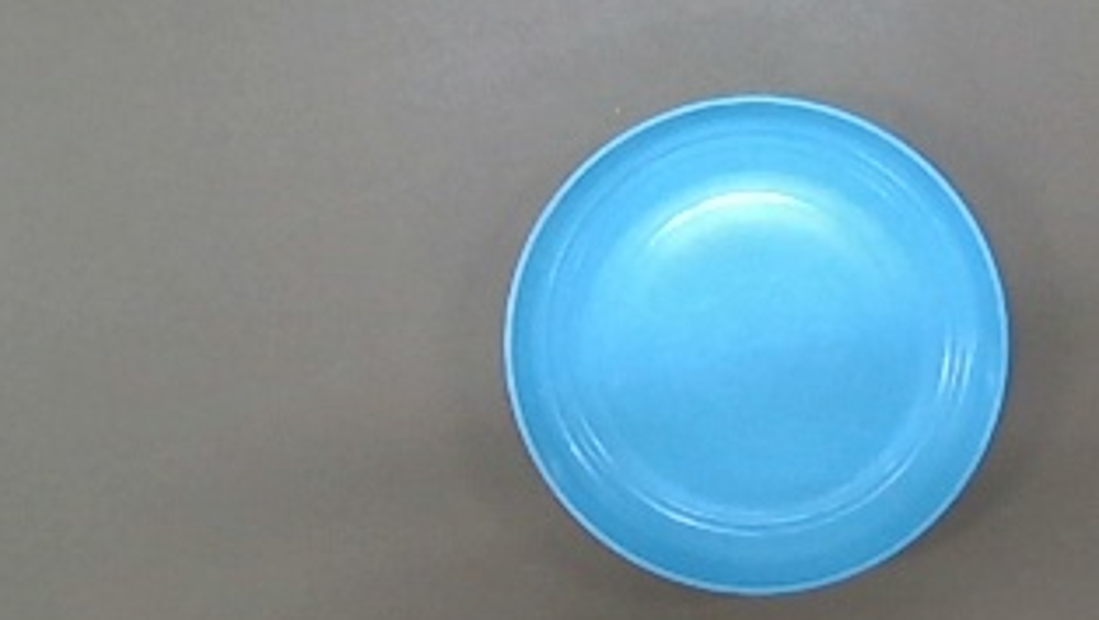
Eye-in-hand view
**Question:** How wide is the round mid-blue plate from the gripper's point of view in inches? Digits only.
**Answer:** 7.7

**Question:** i need the depth for the round mid-blue plate
I need it in inches. Digits only.
**Answer:** 21.7

